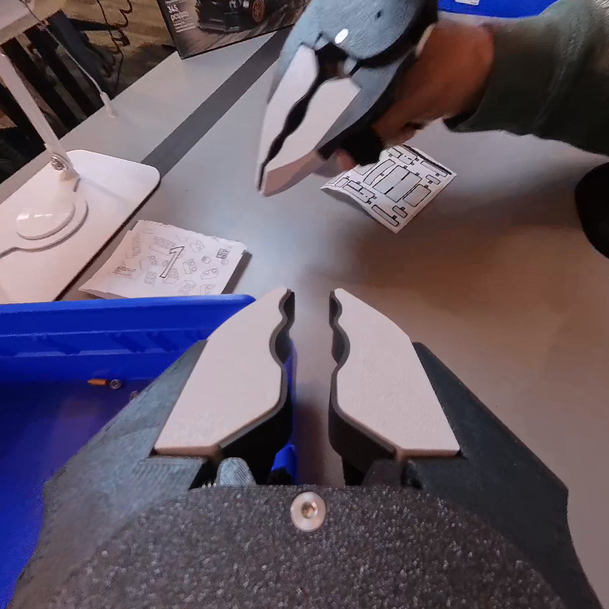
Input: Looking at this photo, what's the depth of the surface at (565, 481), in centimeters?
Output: 17.6 cm
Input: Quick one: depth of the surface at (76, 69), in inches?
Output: 82.0 in
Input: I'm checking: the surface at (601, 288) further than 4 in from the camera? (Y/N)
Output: Y
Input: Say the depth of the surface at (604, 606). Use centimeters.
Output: 14.7 cm
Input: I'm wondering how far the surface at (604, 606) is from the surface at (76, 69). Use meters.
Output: 3.135 m
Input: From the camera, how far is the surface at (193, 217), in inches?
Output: 12.8 in
